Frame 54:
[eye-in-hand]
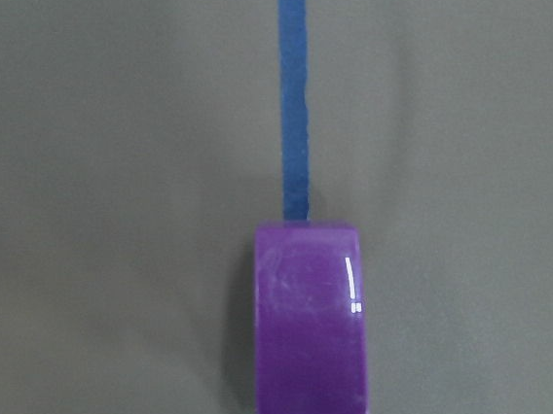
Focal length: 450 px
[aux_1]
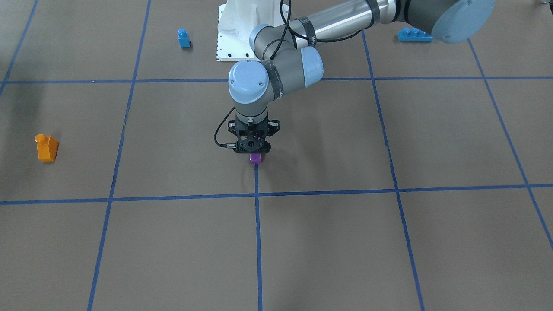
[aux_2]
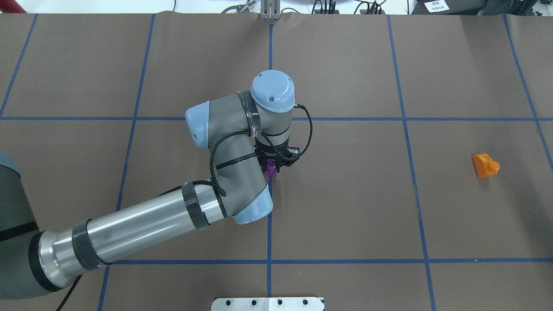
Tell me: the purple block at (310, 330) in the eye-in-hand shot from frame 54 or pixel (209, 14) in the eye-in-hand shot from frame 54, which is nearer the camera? purple block at (310, 330) in the eye-in-hand shot from frame 54
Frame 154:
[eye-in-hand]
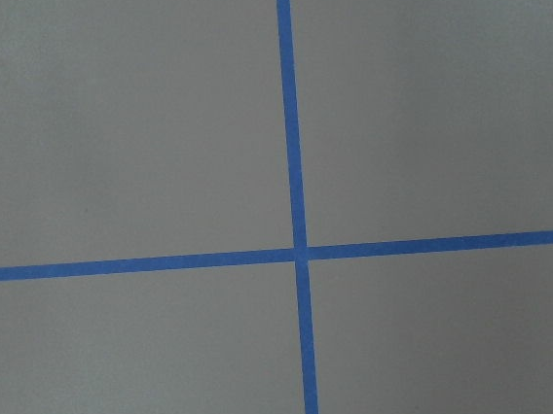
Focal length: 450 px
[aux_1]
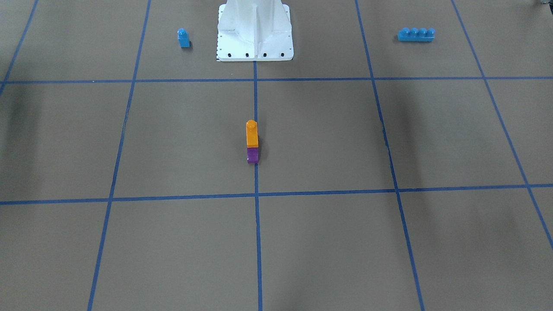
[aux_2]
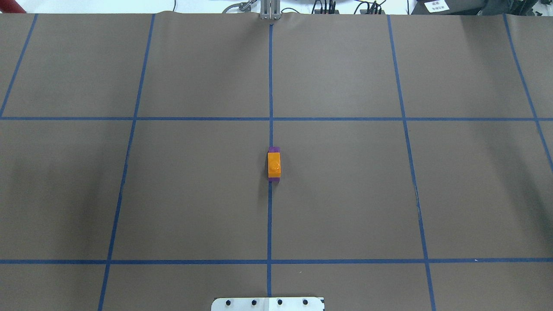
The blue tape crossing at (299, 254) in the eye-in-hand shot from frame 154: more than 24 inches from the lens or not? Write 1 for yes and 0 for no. 0
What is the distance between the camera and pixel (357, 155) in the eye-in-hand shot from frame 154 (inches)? 13.3
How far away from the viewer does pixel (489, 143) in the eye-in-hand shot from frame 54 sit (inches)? 6.5
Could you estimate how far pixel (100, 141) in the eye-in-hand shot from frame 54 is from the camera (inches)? 6.5
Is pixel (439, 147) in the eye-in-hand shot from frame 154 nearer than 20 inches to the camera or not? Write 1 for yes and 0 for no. 1
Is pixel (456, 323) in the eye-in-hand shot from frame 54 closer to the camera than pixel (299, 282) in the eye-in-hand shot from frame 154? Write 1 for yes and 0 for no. 1
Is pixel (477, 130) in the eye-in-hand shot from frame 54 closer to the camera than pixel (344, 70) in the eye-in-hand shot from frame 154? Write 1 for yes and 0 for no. 1
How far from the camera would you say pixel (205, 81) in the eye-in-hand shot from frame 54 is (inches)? 6.4
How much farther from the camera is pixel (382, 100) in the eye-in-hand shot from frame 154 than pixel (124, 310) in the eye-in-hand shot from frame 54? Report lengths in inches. 6.4
